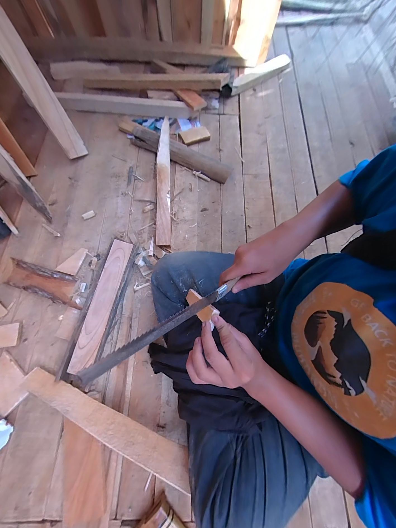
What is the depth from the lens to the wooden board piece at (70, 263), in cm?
61.2
